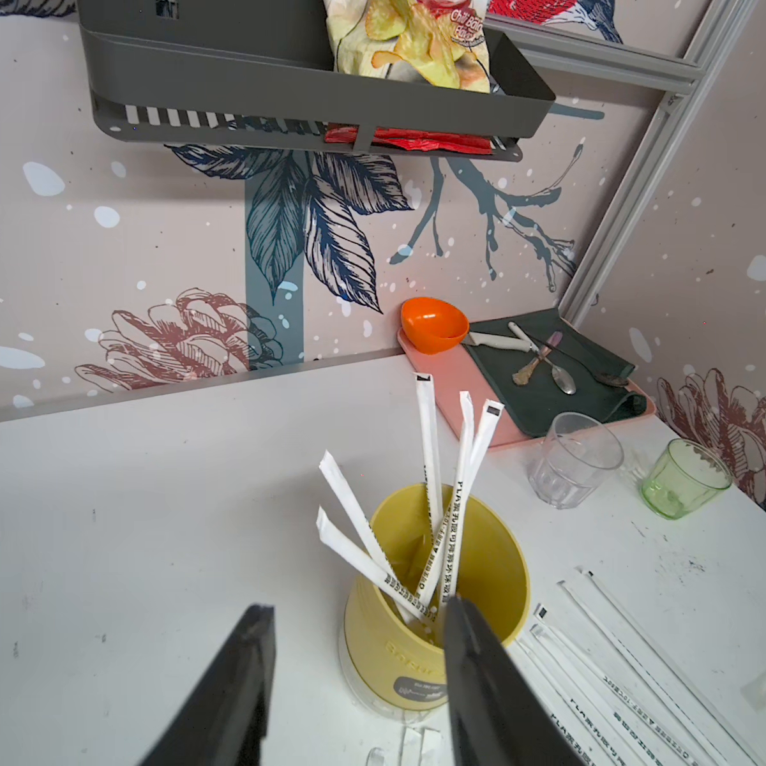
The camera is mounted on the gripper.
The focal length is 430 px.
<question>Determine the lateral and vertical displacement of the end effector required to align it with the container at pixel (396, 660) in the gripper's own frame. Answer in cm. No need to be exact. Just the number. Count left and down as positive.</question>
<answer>[-2, 19]</answer>
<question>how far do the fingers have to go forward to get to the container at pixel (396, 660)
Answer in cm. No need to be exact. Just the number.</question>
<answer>11</answer>
